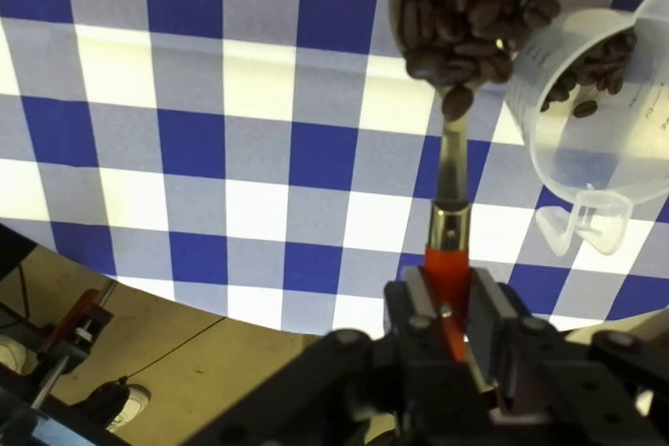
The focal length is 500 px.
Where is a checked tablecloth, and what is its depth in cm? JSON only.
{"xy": [122, 102], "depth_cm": 29.5}
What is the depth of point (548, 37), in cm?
23.1
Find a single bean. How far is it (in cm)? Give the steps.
Location: (458, 104)
Edges: (447, 119), (466, 87)
Size in pixels = √((466 − 447)² + (119 − 87)²) = 37 px
True size ≈ 1.1 cm
Distance = focal length × true size ÷ size in pixels = 500 × 1.1 ÷ 37 = 14.9 cm
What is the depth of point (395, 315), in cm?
13.8
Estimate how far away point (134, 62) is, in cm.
28.2
